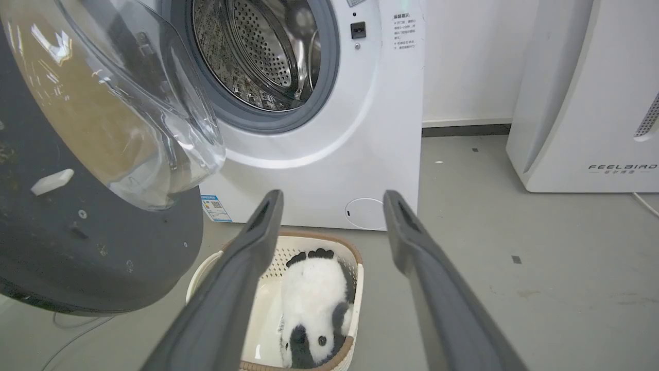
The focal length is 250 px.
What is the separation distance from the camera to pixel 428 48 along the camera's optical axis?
80.7 centimetres

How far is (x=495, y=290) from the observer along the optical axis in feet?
1.688

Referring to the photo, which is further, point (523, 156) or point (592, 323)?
point (523, 156)

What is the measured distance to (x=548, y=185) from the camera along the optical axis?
65.3 cm

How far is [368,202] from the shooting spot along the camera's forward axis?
23.27 inches

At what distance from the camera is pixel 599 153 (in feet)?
1.821

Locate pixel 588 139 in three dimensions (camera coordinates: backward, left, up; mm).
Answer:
(-542, -583, 97)

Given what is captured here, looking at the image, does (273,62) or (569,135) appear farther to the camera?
(273,62)

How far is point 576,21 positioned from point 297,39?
0.662 metres

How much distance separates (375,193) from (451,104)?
565 millimetres

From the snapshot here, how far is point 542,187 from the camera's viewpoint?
661mm

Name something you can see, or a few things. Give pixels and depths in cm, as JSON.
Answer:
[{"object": "FEELBIRD-marked appliance", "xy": [581, 103], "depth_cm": 49.7}]

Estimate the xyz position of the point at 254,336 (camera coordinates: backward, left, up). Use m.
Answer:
(-0.516, 0.154, -0.320)

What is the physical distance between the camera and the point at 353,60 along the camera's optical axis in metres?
0.417

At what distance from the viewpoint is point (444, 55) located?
81.1 centimetres

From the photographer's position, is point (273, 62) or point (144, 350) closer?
point (144, 350)

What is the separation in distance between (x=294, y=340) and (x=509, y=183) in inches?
28.43

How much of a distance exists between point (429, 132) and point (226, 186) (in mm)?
759
